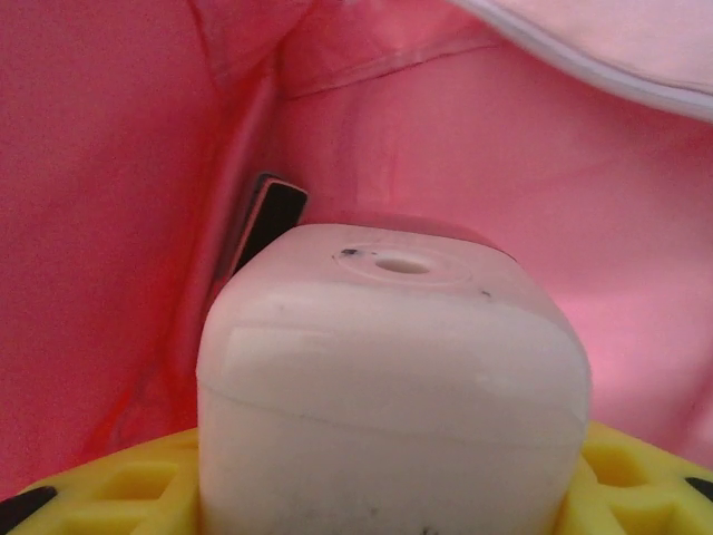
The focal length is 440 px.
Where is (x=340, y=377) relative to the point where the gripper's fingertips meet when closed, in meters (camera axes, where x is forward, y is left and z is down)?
(-0.038, 0.003, -0.022)

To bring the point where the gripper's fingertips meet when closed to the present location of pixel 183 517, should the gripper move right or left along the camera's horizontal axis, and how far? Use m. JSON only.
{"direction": "left", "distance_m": 0.024}

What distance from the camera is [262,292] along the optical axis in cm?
5.8

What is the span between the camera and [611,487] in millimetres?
60

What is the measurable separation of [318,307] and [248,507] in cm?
2.8

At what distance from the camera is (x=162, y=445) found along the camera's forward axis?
0.07 m

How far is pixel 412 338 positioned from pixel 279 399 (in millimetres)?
19

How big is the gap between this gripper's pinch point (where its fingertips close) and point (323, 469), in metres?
0.04

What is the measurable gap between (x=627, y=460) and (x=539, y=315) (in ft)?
0.10

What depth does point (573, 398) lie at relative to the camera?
2.22 inches

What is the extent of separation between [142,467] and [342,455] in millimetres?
33

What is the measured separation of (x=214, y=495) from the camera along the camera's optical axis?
59 millimetres

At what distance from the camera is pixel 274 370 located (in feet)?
0.18

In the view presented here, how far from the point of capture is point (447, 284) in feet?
0.21

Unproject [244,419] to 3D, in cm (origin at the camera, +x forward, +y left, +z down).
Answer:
(5.7, 1.5, 2.0)

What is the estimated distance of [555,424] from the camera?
0.06 meters

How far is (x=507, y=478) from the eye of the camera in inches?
2.19

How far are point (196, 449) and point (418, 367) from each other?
0.142 ft

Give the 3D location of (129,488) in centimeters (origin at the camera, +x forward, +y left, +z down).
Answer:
(6.4, 3.4, 3.3)

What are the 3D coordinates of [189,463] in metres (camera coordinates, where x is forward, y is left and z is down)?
(0.069, 0.027, 0.031)
